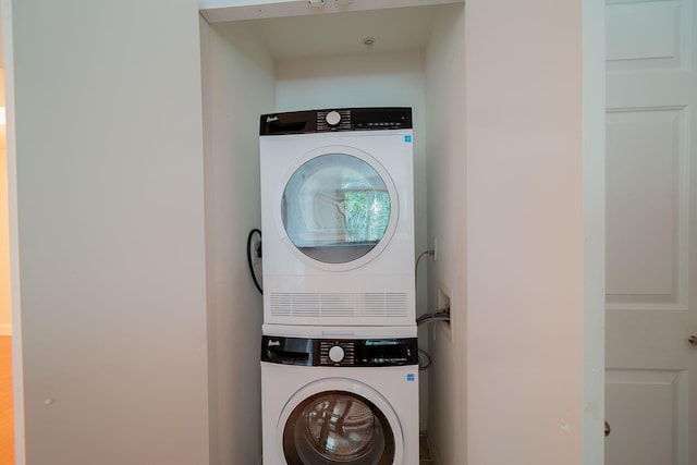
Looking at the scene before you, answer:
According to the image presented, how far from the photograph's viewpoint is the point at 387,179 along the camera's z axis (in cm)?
120

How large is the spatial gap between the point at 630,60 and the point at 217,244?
6.69 ft

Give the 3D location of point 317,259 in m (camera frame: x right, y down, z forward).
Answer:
(-0.14, 0.13, 1.23)

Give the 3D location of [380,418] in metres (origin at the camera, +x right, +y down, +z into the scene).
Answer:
(0.14, 0.82, 1.18)

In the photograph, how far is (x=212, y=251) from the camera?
44.8 inches

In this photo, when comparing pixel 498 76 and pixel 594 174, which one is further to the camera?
pixel 498 76

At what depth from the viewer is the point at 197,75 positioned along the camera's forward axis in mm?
1046

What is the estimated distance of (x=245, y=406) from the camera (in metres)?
1.40

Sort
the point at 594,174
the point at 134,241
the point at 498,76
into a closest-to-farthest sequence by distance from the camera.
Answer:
the point at 594,174 < the point at 498,76 < the point at 134,241

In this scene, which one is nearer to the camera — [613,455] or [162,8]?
[162,8]

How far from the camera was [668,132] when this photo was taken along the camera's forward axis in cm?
121

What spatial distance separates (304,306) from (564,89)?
1.16m

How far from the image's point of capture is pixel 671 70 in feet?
3.92

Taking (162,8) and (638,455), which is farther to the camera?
(638,455)

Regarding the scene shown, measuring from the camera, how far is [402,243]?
3.92 feet

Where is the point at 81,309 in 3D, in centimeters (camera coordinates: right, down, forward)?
(-99, 29, 98)

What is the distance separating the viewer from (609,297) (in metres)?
1.26

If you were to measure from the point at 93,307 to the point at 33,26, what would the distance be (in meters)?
1.00

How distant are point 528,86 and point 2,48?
172 centimetres

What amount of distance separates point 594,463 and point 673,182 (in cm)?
133

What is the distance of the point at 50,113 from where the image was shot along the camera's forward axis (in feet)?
3.09

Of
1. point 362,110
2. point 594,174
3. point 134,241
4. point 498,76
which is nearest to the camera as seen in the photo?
point 594,174

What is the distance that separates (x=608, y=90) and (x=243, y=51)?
1.82m
